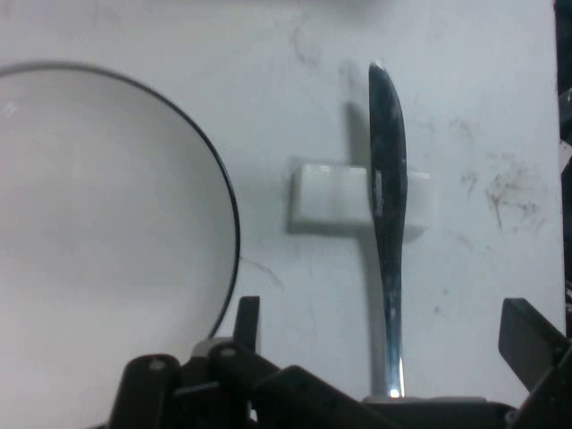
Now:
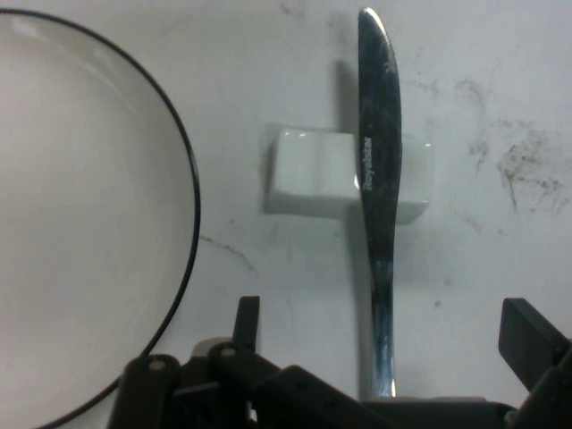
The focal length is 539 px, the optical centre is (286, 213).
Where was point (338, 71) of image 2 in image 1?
[348, 111]
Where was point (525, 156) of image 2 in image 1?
[508, 183]
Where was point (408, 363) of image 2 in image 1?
[414, 361]
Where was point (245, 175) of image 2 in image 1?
[271, 202]
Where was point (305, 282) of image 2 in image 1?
[325, 294]
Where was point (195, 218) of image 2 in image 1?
[233, 241]
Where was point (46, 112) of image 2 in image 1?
[98, 149]
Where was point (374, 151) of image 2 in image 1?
[384, 183]
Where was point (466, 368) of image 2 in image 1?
[462, 365]
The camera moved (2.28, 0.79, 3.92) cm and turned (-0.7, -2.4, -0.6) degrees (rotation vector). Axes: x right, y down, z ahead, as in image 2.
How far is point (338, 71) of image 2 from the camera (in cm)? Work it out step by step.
Same point in image 1: (348, 111)
Lens distortion: small
With the camera's turn undone = (348, 111) rotated by (0.7, 2.4, 0.6) degrees = (372, 104)
Parallax in x = 372 - 338 = 34 px
Pixels from centre = 372 - 286 = 86 px
Depth = (focal length × move right - pixels from centre × move ahead) / parallax = (539 × 2.28 - 86 × 3.92) / 34 = (1228.92 - 337.12) / 34 = 891.8 / 34 = 26.2 cm
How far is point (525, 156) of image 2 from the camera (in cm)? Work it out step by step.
Same point in image 1: (508, 183)
Lens distortion: small
With the camera's turn undone = (508, 183) rotated by (0.7, 2.4, 0.6) degrees = (535, 178)
Parallax in y = 178 - 156 = 22 px
Pixels from centre = 178 - 213 = -35 px
Depth = (focal length × move down - pixels from centre × move ahead) / parallax = (539 × 0.79 - (-35) × 3.92) / 22 = (425.81 - (-137.2)) / 22 = 563.01 / 22 = 25.6 cm
